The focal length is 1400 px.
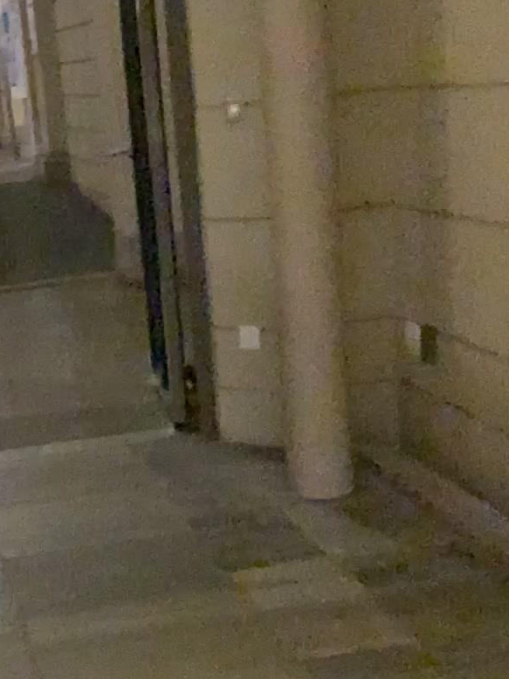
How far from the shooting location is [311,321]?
4.40m

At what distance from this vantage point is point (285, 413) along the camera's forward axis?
4864mm

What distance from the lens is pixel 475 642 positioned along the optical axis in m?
3.36

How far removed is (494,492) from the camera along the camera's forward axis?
435cm

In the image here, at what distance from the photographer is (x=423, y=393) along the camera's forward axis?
4.82 metres

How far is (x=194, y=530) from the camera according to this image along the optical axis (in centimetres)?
424

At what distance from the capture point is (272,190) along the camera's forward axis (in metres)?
4.62

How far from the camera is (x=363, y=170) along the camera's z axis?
15.8 feet

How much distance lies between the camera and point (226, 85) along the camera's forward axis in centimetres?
489
